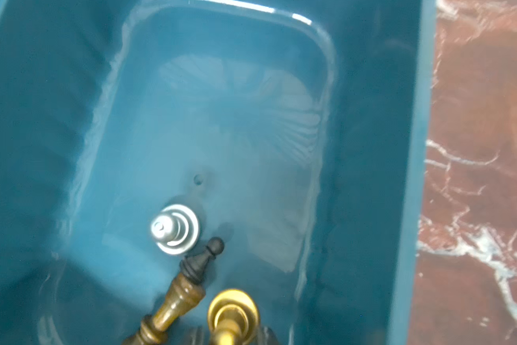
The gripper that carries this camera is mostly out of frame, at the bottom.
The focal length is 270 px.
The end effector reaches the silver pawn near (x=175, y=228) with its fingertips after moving 0.027 m left, 0.012 m up and 0.049 m forward.
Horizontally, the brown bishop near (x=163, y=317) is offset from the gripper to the left.
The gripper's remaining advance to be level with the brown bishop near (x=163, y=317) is 0.028 m.
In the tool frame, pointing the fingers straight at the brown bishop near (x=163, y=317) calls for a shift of 0.032 m left and 0.023 m down.
